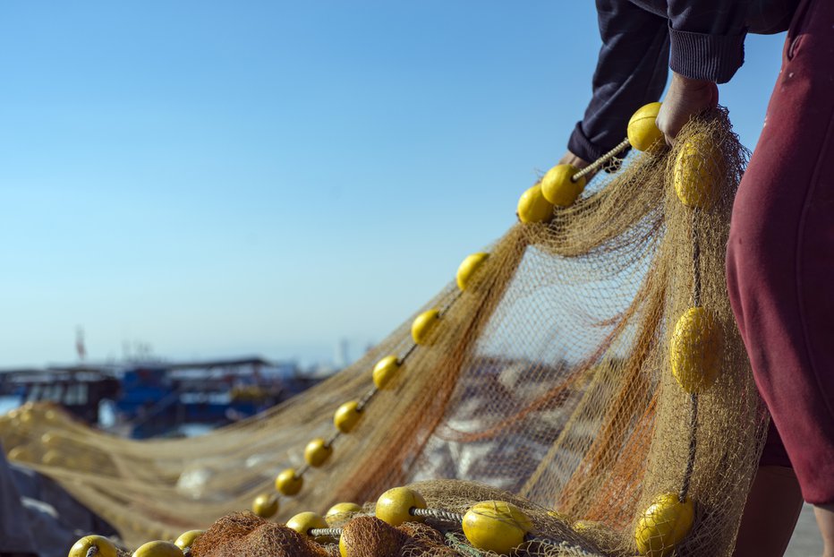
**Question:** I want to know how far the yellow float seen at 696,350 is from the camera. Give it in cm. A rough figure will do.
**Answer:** approx. 153 cm

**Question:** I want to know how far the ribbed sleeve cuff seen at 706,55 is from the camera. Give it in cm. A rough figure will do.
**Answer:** approx. 144 cm

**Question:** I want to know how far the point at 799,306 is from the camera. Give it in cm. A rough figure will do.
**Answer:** approx. 132 cm

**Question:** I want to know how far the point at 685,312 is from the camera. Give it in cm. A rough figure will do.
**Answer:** approx. 156 cm

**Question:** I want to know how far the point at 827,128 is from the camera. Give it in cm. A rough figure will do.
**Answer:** approx. 132 cm

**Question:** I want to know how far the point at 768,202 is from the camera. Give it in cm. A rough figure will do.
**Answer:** approx. 134 cm

